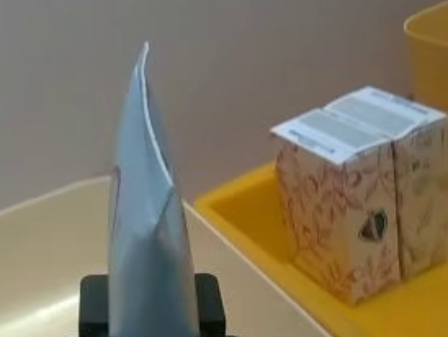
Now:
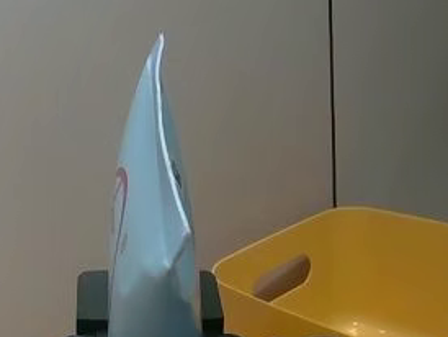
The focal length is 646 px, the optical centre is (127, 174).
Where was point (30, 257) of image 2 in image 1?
[194, 6]
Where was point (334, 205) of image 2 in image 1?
out of view
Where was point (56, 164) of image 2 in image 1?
out of view
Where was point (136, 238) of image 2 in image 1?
moved
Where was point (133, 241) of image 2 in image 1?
moved
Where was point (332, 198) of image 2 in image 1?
out of view
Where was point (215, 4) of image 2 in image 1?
out of view
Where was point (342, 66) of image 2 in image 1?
out of view
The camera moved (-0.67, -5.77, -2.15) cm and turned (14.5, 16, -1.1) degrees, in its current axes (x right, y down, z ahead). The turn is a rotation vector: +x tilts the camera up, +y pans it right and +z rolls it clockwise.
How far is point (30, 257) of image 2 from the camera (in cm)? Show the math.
In image 1: (194, 6)
Lens distortion: small
With the camera's turn undone = (194, 6) rotated by (-14.5, -16, 1.1) degrees = (14, 173)
Parallax in y = 173 - 257 = -84 px
Pixels from centre = 173 - 174 = -1 px
Depth = (focal length * move down - pixels from centre * move ahead) / parallax = (646 * (-5.77) - (-1) * (-2.15)) / (-84) = (-3727.42 - 2.15) / (-84) = -3729.57 / (-84) = 44.4 cm
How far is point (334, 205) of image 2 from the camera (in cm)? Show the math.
In image 1: out of view, so can't triangulate
Depth ≈ 62.5 cm
